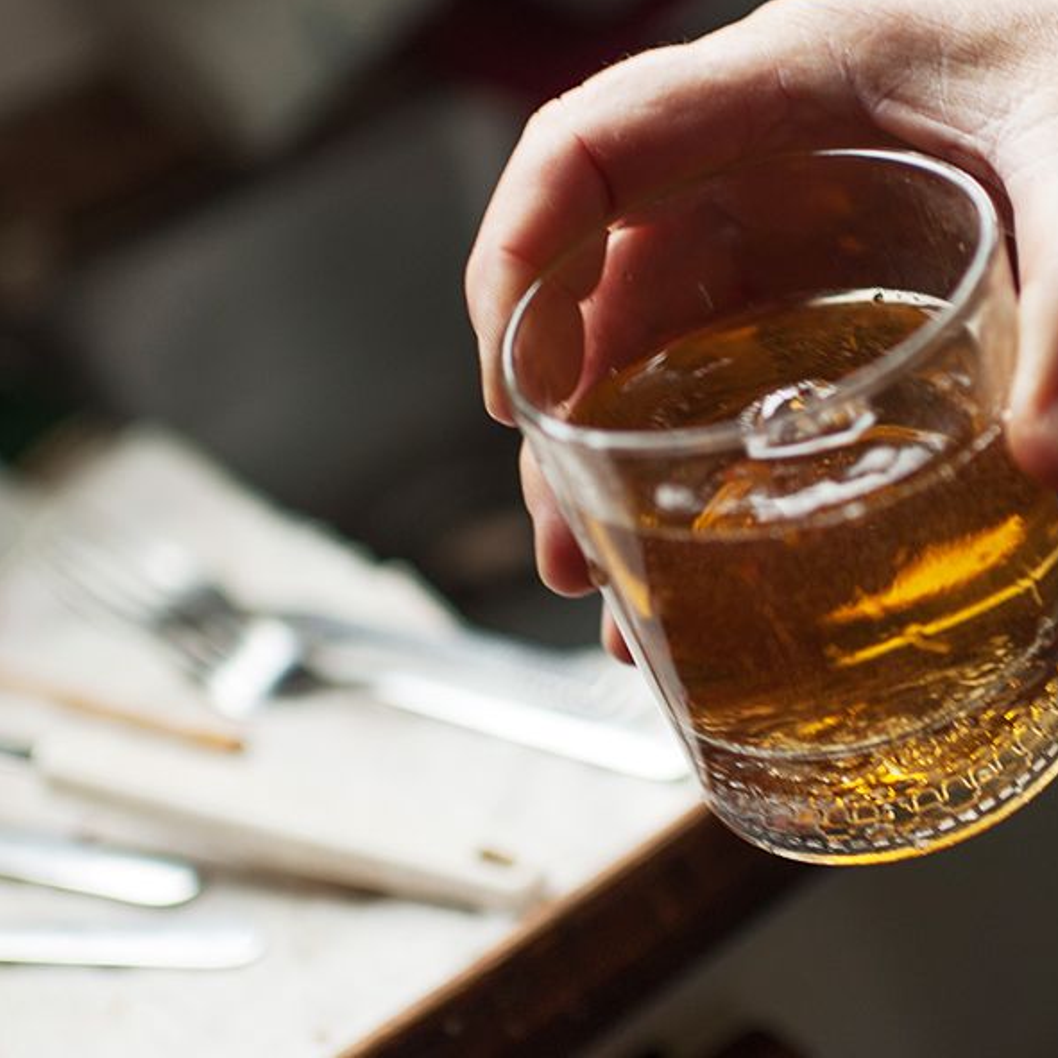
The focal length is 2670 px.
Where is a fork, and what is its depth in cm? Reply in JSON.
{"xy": [398, 675], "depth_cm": 59.9}
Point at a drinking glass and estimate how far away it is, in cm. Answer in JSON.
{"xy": [815, 498], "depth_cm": 38.3}
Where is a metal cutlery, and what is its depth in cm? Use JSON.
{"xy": [210, 806], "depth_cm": 53.9}
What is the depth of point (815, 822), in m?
0.420
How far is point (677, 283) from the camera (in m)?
0.437
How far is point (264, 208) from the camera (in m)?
0.873
